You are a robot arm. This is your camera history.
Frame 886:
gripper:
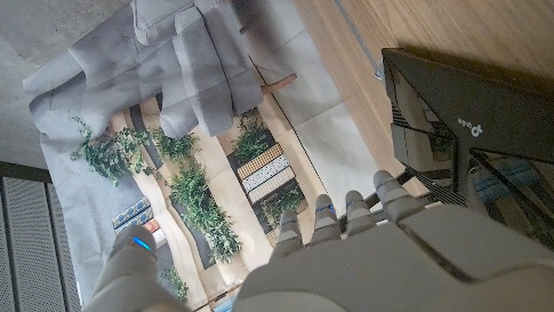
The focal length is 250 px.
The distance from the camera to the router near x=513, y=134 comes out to 136 millimetres.
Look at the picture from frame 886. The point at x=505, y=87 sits 139 millimetres from the camera.
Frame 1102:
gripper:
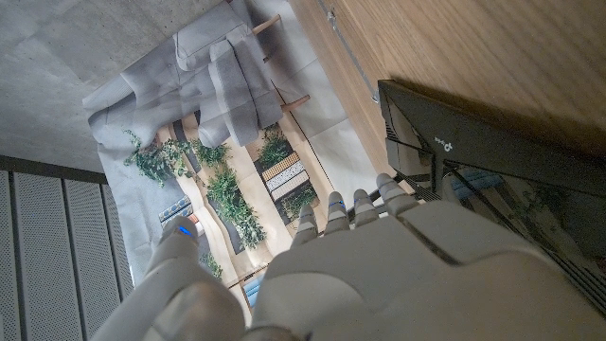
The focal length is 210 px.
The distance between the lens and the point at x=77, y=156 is 1285 millimetres.
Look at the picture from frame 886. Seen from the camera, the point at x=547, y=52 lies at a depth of 130 millimetres.
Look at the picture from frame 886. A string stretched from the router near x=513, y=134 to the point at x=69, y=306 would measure 1777 millimetres.
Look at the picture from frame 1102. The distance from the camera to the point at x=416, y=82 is 231 millimetres.
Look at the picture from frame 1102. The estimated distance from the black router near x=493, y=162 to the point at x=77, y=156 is 1875 millimetres.
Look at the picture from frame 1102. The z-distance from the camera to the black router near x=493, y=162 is 141 millimetres.
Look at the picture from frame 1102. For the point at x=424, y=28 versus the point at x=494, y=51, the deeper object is the point at x=424, y=28.
